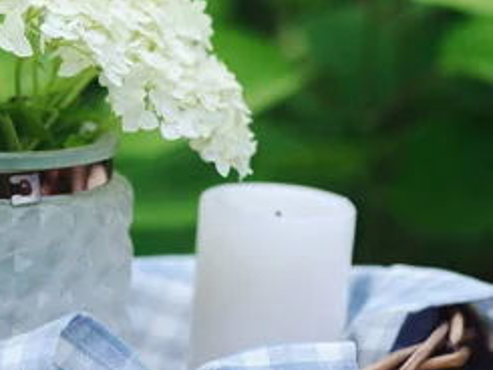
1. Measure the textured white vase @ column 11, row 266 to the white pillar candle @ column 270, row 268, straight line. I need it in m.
Roughly 0.13 metres in a straight line.
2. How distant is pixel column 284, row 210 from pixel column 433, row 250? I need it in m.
Best guess: 0.63 metres.
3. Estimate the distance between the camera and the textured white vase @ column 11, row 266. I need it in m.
That's 1.12 metres.
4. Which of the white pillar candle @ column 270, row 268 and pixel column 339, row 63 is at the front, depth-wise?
I'd say the white pillar candle @ column 270, row 268.
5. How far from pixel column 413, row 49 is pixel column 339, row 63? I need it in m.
I'd say 0.05 metres.
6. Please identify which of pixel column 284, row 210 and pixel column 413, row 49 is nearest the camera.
Closer: pixel column 284, row 210
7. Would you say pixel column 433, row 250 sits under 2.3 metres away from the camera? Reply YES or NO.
YES.
